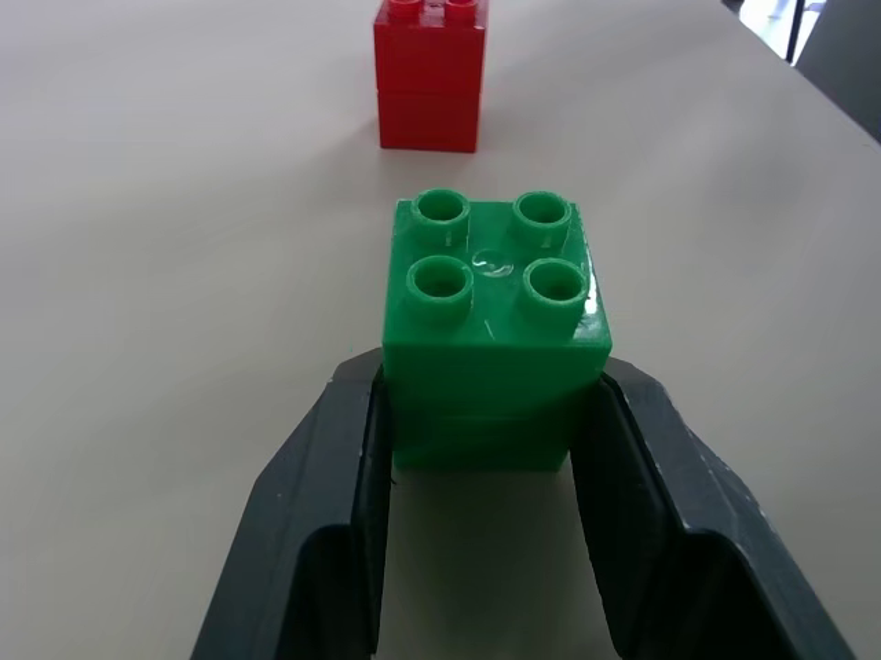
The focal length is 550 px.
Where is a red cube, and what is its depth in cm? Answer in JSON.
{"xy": [428, 74], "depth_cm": 16.8}
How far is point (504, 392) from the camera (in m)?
0.083
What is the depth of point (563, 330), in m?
0.076
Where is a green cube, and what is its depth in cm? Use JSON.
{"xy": [494, 330], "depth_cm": 7.7}
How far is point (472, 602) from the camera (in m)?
0.084
